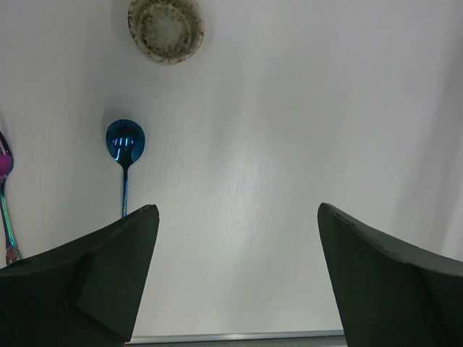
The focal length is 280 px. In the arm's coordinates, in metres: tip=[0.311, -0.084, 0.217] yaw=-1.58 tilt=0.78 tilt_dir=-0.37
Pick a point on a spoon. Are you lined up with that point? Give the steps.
Spoon: pixel (124, 134)
Where the gripper would land if lowered vertically: (183, 166)
Error right in the image: about -0.061 m
Error up in the image: about 0.039 m
Image right, in the arm's axes = (cos(yaw), sin(yaw)) = (cos(-1.58), sin(-1.58)) = (-0.009, -1.000)
Image up, in the arm's axes = (-sin(yaw), cos(yaw)) = (1.000, -0.009)
Move = error right * image right + error up * image up = -0.061 * (-0.009, -1.000) + 0.039 * (1.000, -0.009) = (0.040, 0.061) m
Goal = tip + move = (0.311, -0.084) + (0.040, 0.061) = (0.351, -0.023) m
Length of the move = sqrt(0.040^2 + 0.061^2) = 0.073 m
Lined up (within 0.02 m)? 0.073 >= 0.02, so no
